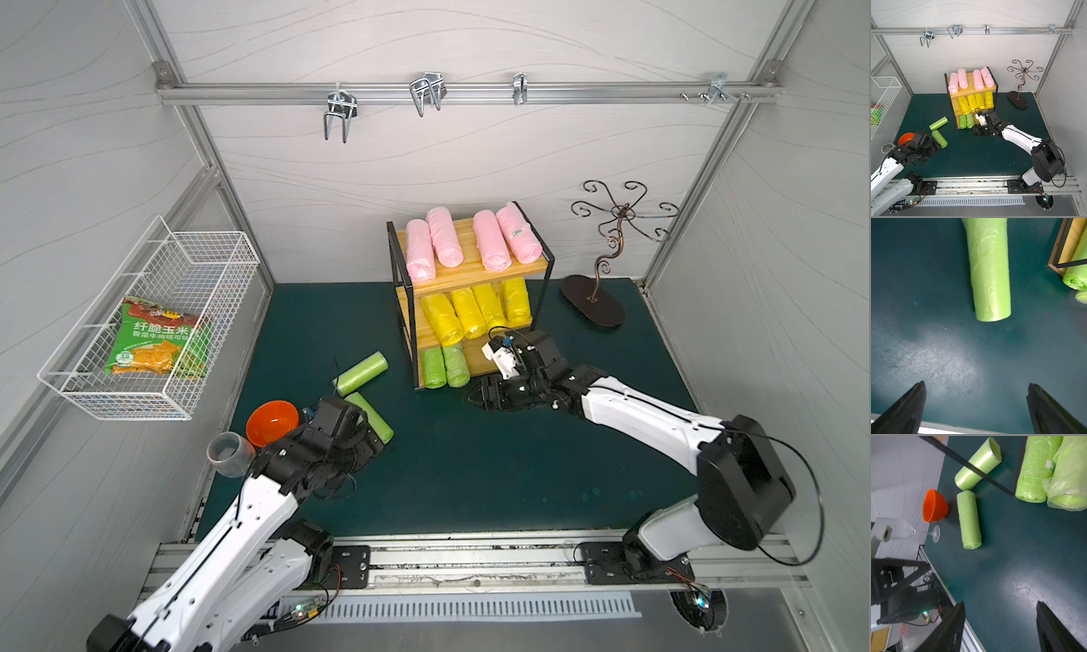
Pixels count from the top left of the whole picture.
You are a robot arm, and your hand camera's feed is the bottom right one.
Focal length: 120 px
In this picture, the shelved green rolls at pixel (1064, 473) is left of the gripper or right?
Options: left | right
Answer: right
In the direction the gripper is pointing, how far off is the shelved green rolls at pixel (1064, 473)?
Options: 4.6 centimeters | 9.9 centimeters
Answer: 9.9 centimeters
